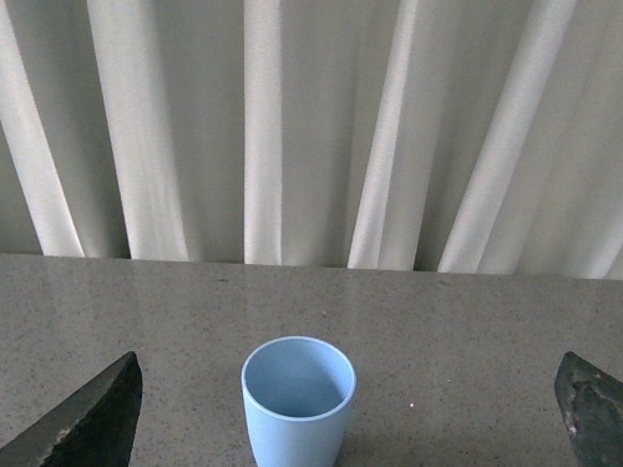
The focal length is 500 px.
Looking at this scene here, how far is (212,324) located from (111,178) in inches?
9.20

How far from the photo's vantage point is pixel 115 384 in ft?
0.274

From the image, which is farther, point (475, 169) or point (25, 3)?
point (475, 169)

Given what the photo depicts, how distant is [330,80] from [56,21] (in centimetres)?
29.0

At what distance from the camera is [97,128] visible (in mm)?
582

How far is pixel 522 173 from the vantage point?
1.895ft

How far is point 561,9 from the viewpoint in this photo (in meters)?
0.472

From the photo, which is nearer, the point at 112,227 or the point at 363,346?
the point at 363,346

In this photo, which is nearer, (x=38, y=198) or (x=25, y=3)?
(x=25, y=3)

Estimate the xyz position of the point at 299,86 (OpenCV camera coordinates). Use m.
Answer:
(-0.013, -0.152, 0.527)

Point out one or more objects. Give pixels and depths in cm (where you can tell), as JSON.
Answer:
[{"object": "blue cup", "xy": [298, 415]}, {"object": "grey speckled table", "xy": [497, 335], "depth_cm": 54.1}]

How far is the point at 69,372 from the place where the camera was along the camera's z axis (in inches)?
18.21

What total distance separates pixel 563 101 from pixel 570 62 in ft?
0.130

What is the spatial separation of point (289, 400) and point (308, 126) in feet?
0.993

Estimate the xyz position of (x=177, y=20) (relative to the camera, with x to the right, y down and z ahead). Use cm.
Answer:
(-13.4, -21.3, 50.6)

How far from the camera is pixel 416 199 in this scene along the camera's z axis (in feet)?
1.950

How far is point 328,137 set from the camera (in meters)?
0.576

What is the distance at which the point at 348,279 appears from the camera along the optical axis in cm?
63.2
